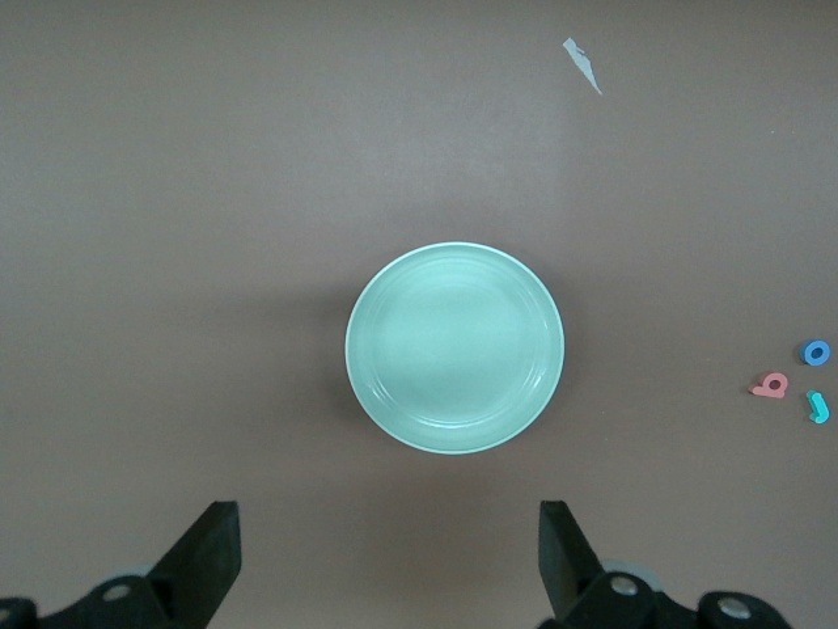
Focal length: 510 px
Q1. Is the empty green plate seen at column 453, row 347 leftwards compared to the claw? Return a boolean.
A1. False

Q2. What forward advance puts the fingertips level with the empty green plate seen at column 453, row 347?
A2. About 12.4 inches.

